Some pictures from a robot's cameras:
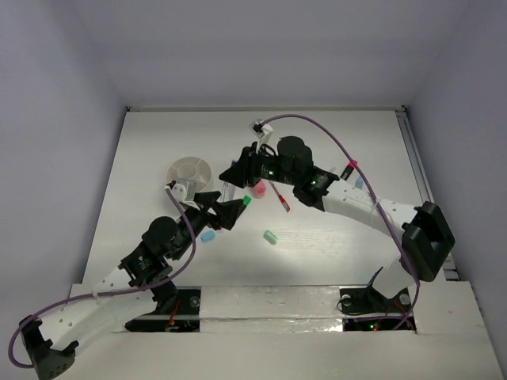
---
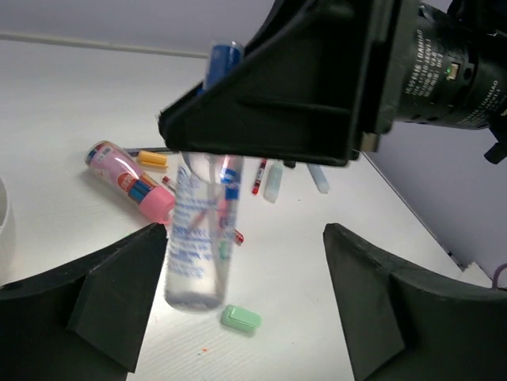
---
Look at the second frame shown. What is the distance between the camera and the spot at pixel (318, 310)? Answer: That's 43.6cm.
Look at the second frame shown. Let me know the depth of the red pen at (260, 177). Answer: I'd estimate 54.5cm.
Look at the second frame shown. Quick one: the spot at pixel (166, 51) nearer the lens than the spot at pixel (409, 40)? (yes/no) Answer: no
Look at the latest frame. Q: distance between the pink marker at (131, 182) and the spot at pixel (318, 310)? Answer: Close to 30.7cm.
